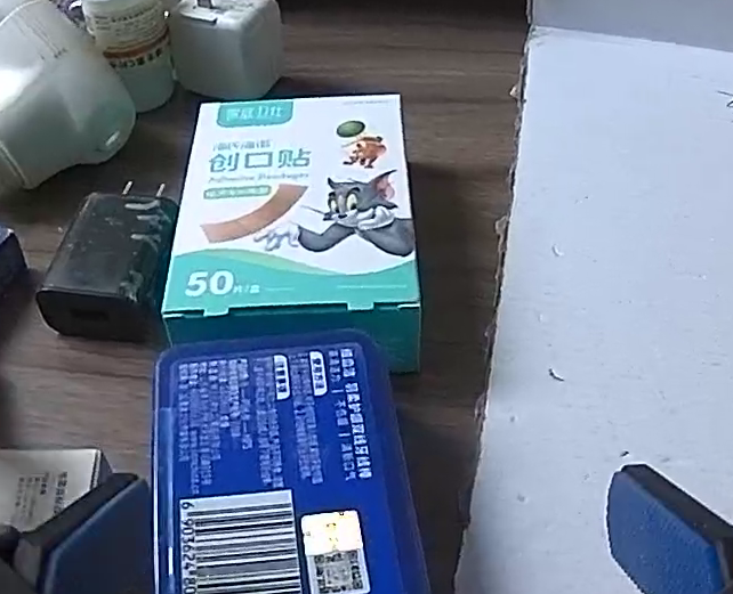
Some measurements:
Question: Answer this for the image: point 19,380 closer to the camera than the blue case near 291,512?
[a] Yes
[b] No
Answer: b

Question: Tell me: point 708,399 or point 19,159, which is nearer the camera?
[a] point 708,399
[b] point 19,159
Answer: a

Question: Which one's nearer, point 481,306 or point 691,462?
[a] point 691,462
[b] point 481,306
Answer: a

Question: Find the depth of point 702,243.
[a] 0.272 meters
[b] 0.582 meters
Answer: a

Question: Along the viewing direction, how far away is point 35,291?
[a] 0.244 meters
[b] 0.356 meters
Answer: a

